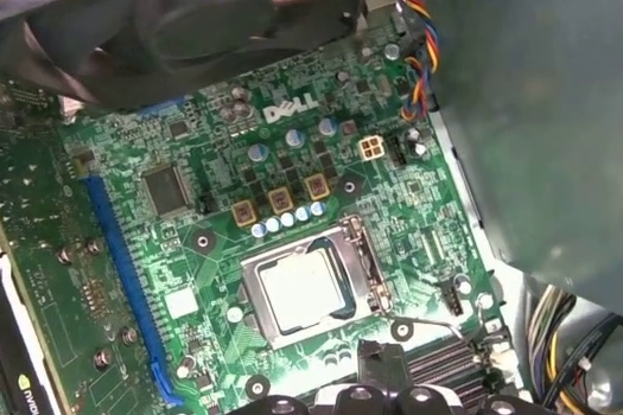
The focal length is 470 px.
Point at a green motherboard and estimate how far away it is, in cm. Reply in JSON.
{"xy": [290, 222], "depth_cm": 22.2}
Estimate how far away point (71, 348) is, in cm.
16.1
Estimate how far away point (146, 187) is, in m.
0.223
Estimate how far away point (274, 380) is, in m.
0.226
